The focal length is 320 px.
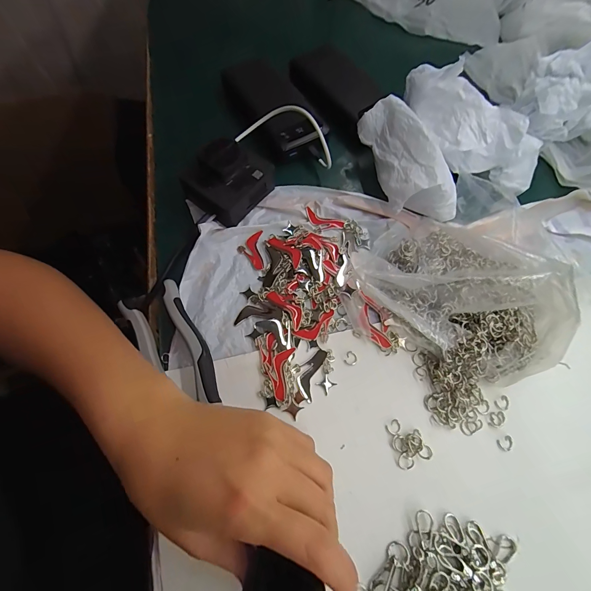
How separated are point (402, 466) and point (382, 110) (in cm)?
35.3

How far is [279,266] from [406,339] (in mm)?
143

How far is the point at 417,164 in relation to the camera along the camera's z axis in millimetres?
317

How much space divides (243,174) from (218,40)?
63.6 centimetres

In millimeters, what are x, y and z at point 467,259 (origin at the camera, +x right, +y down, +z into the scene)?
(165, -35, 309)

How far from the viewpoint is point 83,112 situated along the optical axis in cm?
70.4

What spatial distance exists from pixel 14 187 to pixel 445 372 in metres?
1.030

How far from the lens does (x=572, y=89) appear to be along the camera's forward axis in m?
0.332

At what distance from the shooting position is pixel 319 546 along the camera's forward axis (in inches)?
5.80

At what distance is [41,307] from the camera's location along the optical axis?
0.796ft

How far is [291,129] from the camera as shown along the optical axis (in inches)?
14.68

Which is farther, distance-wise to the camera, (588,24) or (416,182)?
(588,24)

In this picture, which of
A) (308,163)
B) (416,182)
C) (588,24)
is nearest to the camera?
(416,182)

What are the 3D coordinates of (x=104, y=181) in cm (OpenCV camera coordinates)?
(-49.9, -29.8, 84.0)

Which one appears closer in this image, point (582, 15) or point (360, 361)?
point (360, 361)

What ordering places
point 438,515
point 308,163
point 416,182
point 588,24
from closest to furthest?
point 438,515, point 416,182, point 308,163, point 588,24

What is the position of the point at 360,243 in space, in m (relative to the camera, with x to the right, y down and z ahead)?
(0.071, -0.056, 0.348)

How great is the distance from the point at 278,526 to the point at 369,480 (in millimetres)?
141

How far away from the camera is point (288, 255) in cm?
33.2

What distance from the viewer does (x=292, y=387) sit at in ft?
0.936

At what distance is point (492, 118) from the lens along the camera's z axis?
0.346m

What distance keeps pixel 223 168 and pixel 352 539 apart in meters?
0.346

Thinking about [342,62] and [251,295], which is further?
[342,62]
